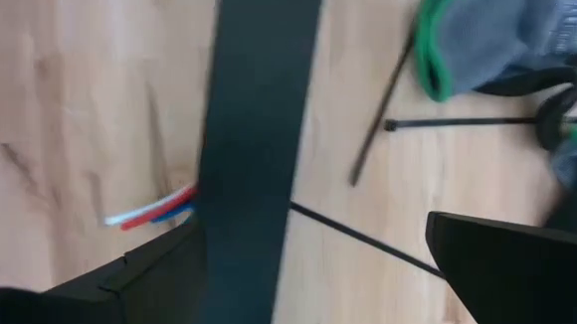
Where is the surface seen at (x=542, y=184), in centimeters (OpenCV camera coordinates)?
(19.9, 1.8, 25.1)

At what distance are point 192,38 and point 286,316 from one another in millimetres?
197

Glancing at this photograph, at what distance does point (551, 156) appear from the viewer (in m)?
0.246

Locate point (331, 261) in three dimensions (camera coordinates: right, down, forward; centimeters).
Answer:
(3.1, 7.1, 22.9)

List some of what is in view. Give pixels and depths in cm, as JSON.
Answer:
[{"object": "green cuff", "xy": [485, 34], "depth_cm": 21.6}]

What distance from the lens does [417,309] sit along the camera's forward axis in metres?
0.243

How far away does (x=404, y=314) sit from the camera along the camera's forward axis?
0.242m

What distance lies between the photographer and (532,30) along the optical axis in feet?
0.723

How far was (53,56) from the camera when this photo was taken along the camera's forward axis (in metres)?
0.189

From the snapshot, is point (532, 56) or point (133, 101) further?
point (532, 56)

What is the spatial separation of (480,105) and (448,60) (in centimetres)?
5.1

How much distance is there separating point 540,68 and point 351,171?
0.152 meters

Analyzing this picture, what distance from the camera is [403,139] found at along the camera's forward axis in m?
0.228

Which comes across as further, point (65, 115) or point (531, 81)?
point (531, 81)

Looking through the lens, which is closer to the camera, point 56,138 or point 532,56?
point 56,138

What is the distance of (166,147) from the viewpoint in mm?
204

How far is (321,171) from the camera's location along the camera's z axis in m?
0.221

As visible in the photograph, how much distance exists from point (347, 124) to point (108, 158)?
15.5cm
